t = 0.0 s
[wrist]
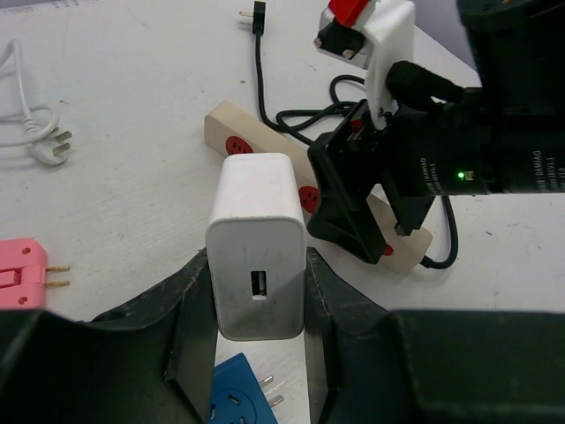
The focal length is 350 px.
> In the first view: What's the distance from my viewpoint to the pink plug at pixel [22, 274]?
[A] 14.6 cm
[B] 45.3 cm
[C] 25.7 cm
C
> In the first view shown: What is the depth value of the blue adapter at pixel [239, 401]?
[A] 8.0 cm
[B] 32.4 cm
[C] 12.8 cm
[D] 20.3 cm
D
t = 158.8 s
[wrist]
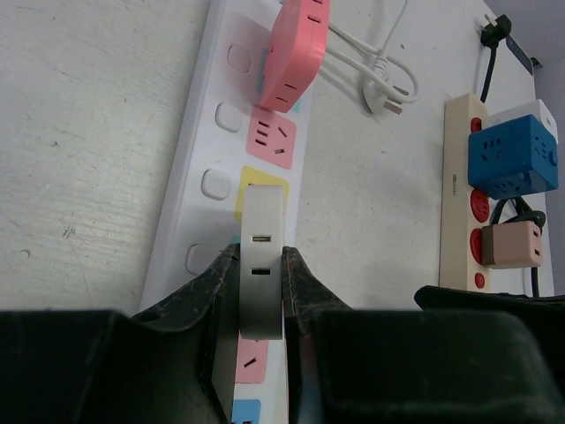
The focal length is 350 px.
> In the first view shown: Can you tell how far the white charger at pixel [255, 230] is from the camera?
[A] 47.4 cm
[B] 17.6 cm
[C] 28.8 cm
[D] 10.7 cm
D
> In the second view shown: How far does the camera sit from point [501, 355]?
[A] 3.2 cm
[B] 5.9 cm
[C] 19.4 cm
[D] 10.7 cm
A
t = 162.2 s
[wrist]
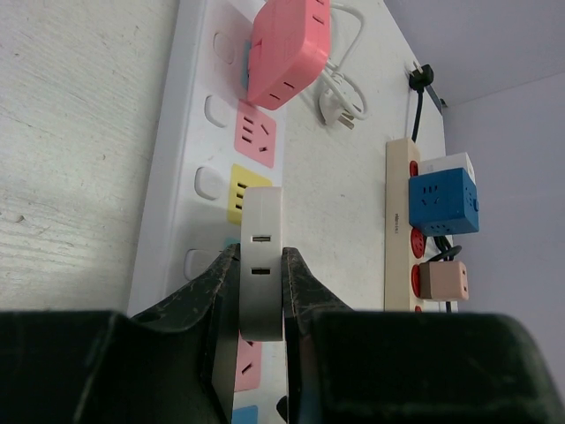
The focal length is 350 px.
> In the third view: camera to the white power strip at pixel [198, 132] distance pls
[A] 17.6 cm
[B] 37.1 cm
A
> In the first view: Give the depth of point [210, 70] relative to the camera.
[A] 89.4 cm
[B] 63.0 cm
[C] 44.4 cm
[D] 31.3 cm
C
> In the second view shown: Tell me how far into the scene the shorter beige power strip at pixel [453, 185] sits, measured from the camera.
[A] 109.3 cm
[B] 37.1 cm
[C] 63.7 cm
B
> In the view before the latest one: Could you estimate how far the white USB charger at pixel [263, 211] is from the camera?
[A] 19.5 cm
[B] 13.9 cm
B
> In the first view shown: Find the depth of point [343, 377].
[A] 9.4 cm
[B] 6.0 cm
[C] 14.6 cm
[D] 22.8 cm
B
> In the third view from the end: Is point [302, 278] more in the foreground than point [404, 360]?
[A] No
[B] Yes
A
